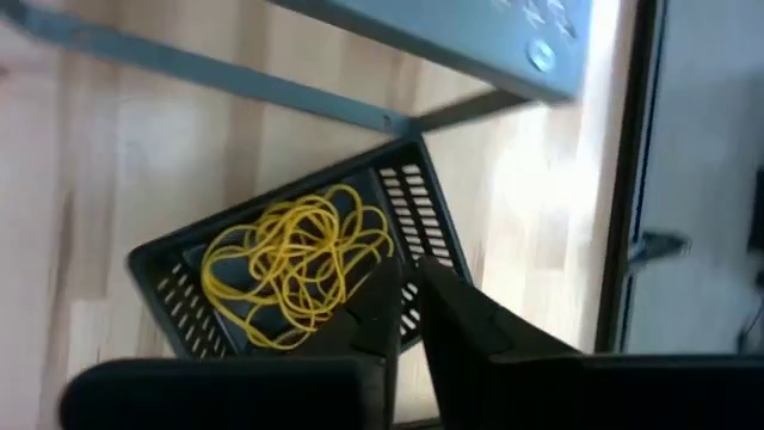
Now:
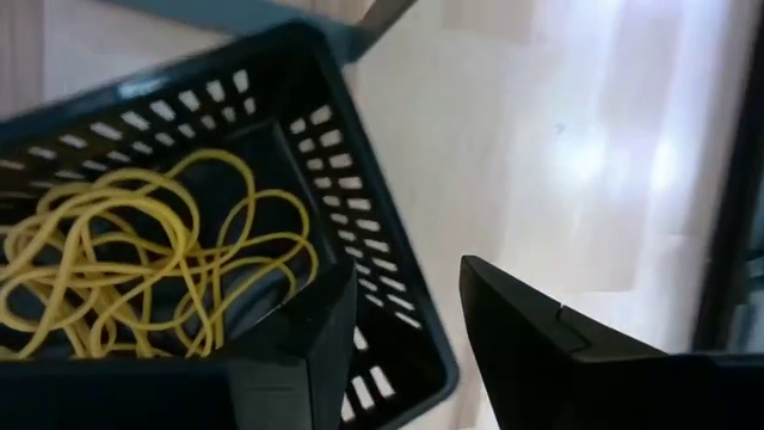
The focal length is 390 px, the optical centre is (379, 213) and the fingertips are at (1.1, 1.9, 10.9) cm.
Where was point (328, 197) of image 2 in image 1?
[400, 210]
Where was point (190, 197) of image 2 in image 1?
[335, 209]
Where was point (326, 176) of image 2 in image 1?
[403, 198]
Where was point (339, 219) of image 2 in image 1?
[406, 222]
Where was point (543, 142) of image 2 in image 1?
[509, 178]
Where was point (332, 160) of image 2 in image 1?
[412, 190]
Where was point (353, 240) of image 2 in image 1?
[416, 233]
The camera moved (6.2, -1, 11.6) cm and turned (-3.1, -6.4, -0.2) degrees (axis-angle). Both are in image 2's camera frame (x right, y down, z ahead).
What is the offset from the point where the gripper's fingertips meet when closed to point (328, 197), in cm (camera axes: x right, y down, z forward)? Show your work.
Same point in image 1: (400, 210)
Lens distortion: small
Without the rotation = (400, 210) rotated by (3.1, 6.4, 0.2) degrees = (444, 189)
Disparity in x = 444 − 328 = 116 px
Pixels from centre = 444 − 379 = 65 px
Depth = (focal length × move right − pixels from centre × move ahead) / disparity = (390 × 6.2 − 65 × 11.6) / 116 = (2418 − 754) / 116 = 1664 / 116 = 14.3 cm
Right of the camera = (x − centre x) × depth / focal length = (328 − 379) × 14.3 / 390 = -1.9 cm
Down from the camera = (y − centre y) × depth / focal length = (197 − 213) × 14.3 / 390 = -0.6 cm
Offset = (right, down, depth) − fingertips = (-1.9, -0.6, 14.3) − (1.1, 1.9, 10.9) = (-3.0, -2.5, 3.4) cm
Would closing now pinch that exact spot? no
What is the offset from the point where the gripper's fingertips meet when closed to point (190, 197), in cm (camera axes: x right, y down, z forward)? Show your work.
Same point in image 1: (335, 209)
Lens distortion: small
Without the rotation = (335, 209) rotated by (3.1, 6.4, 0.2) degrees = (379, 188)
Disparity in x = 379 − 190 = 189 px
Pixels from centre = 379 − 379 = 0 px
Depth = (focal length × move right − pixels from centre × move ahead) / disparity = (390 × 6.2 − 0 × 11.6) / 189 = (2418 − 0) / 189 = 2418 / 189 = 12.8 cm
Right of the camera = (x − centre x) × depth / focal length = (190 − 379) × 12.8 / 390 = -6.2 cm
Down from the camera = (y − centre y) × depth / focal length = (197 − 213) × 12.8 / 390 = -0.5 cm
Offset = (right, down, depth) − fingertips = (-6.2, -0.5, 12.8) − (1.1, 1.9, 10.9) = (-7.3, -2.4, 1.9) cm
Would closing now pinch that exact spot? no
